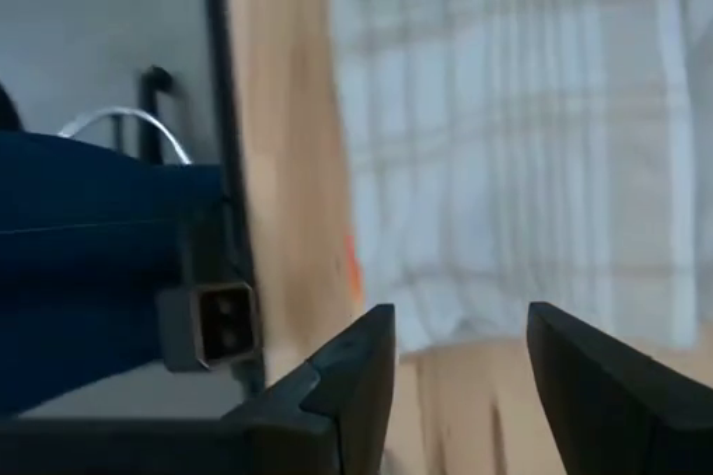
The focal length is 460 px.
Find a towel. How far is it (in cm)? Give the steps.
Pixel: (513, 98)
Edges: (351, 176), (692, 169)
Span in pixels = √((692 − 351)² + (176 − 169)²) = 341 px
Actual span ≈ 15.3 cm
Distance = focal length × actual span ÷ span in pixels = 460 × 15.3 ÷ 341 = 20.6 cm
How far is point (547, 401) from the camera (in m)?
0.095
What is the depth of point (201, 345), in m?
0.233
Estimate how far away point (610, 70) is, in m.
0.180
